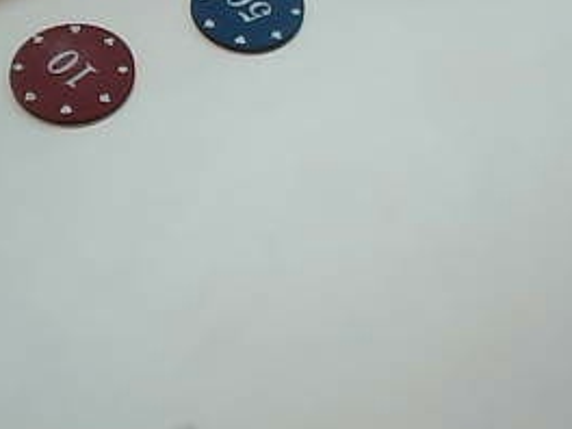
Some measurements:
Q: Can you tell how far the spot at pixel [83, 113] is from the camera? Give it in centimetres. Leave out the unit.
A: 30
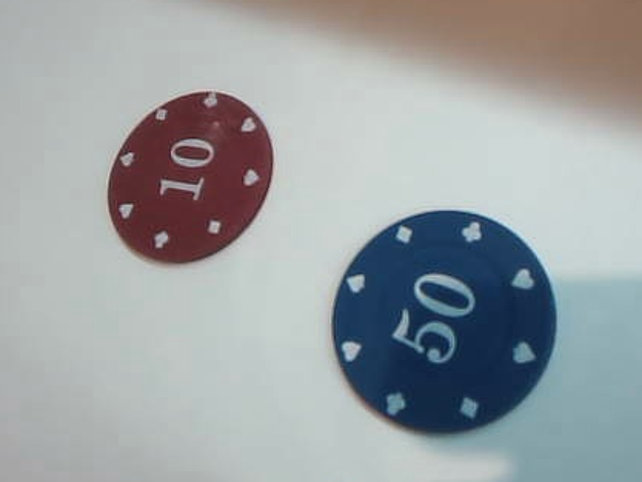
Q: Can you tell how far the blue chip at [447, 319] is from the camera? Give it in centimetres. Leave out the unit.
A: 12
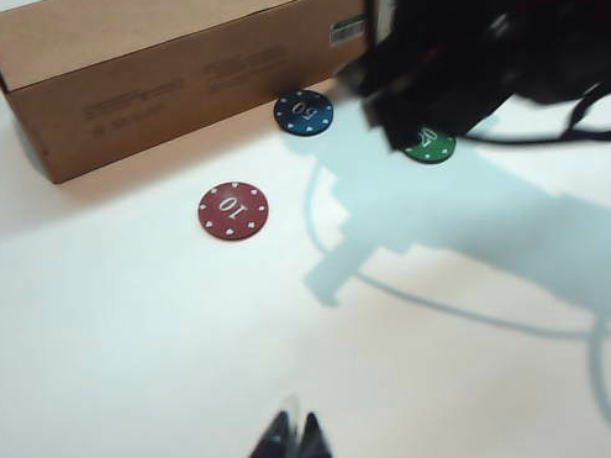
Q: Can you tell how far the green chip at [431, 145] is from the camera? Give it in centimetres. Leave out the unit.
A: 34
